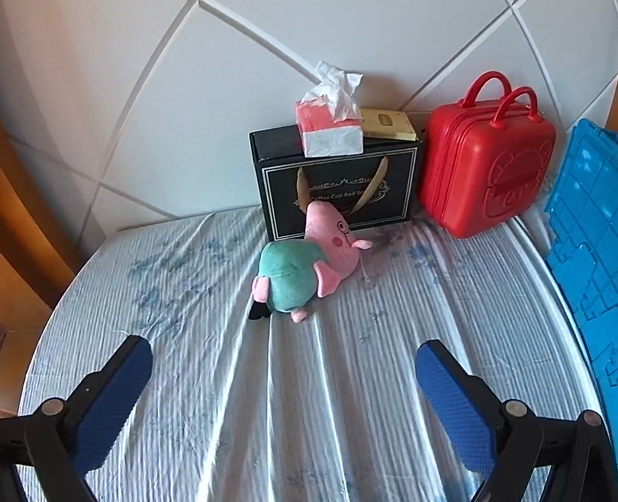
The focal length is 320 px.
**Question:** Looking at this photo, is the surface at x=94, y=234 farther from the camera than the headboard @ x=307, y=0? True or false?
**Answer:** true

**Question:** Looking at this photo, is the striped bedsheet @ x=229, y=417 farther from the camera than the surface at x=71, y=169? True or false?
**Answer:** false

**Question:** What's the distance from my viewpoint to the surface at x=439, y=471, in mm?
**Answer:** The camera is 318 mm from the surface at x=439, y=471.

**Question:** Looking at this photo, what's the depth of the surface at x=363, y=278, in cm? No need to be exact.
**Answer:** 54 cm.

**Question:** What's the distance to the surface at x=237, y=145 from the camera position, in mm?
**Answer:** About 578 mm from the camera.

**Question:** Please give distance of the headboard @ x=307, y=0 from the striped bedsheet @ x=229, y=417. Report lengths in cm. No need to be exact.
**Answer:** About 64 cm apart.

